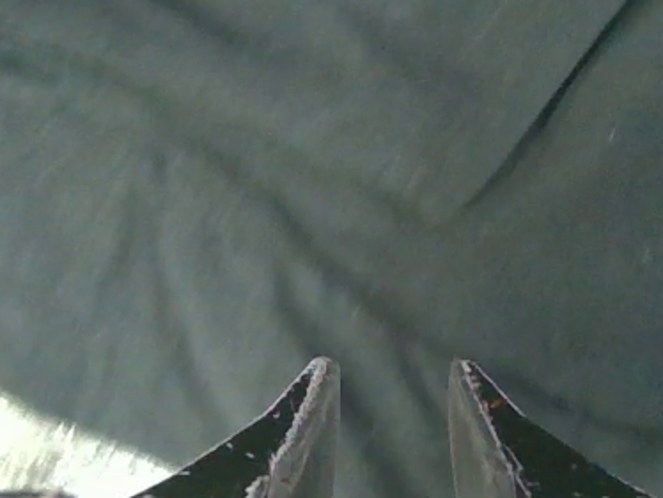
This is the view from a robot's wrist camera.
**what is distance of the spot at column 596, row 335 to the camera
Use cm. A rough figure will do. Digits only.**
18

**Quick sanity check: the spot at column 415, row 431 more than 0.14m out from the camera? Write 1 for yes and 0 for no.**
1

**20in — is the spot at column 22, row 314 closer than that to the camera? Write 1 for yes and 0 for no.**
1

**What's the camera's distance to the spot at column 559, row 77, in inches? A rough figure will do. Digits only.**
7

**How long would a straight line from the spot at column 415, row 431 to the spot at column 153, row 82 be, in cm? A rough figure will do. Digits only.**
12

